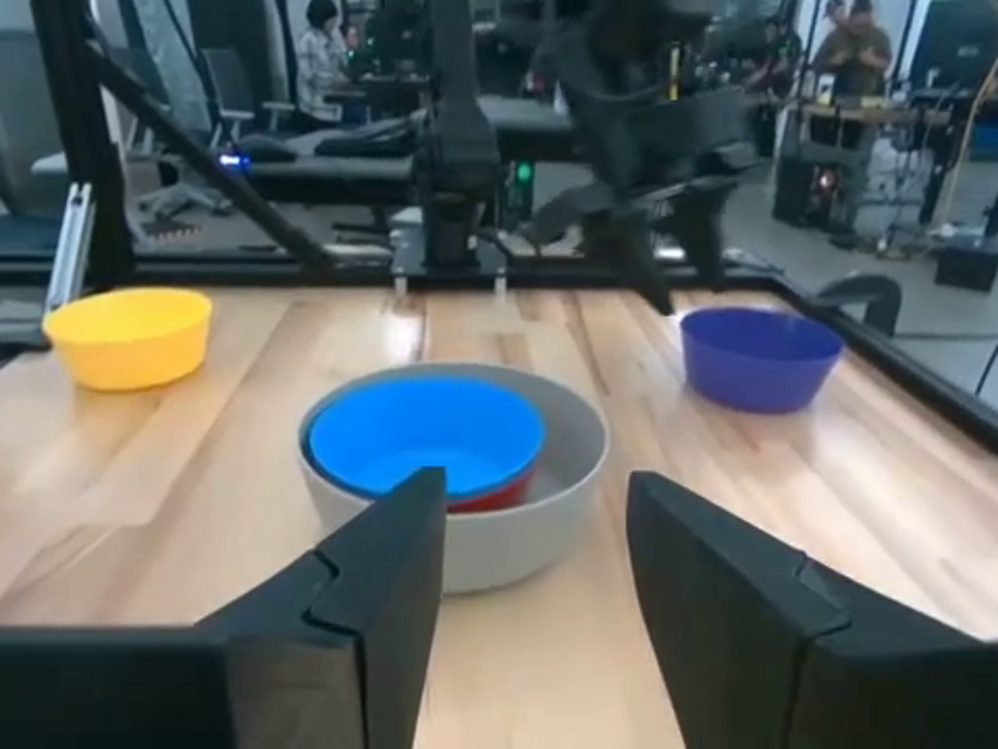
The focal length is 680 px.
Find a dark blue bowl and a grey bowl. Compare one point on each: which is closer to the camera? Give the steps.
Dark blue bowl: at (730, 360), depth ≈ 48.7 cm
Grey bowl: at (504, 541), depth ≈ 30.3 cm
Compare the depths: 30.3 < 48.7
Closer to the camera: grey bowl
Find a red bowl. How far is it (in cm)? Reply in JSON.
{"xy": [504, 498], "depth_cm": 31.6}
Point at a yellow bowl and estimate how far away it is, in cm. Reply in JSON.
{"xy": [115, 363], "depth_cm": 48.7}
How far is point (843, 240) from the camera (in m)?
4.162
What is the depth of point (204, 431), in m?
0.455
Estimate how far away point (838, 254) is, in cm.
399.6
